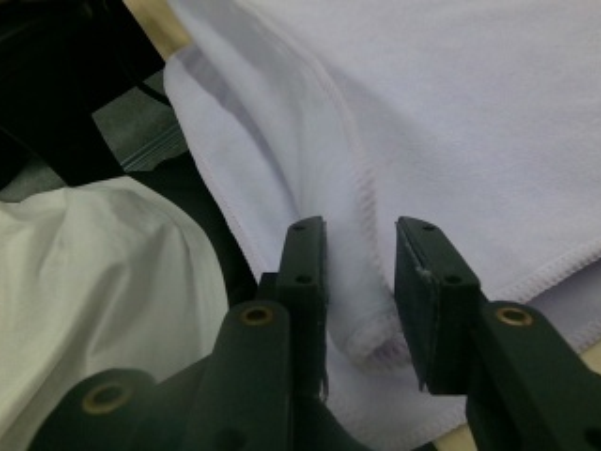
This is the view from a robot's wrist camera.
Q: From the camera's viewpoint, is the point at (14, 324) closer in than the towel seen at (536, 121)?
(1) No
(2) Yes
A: 1
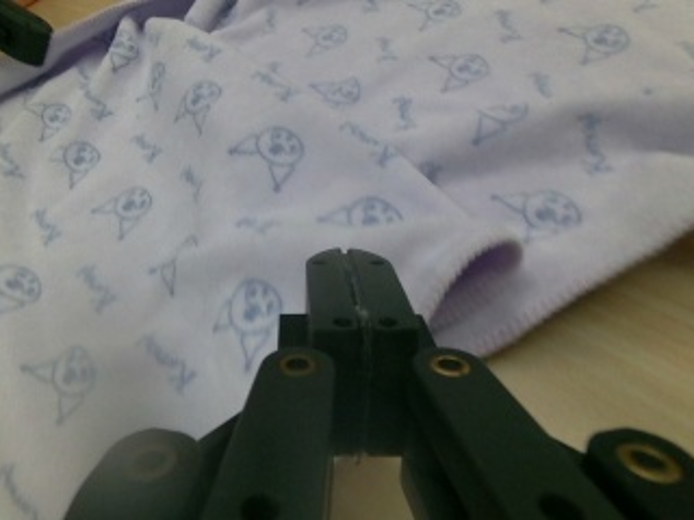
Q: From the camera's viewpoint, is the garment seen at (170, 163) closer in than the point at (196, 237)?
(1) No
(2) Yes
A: 1
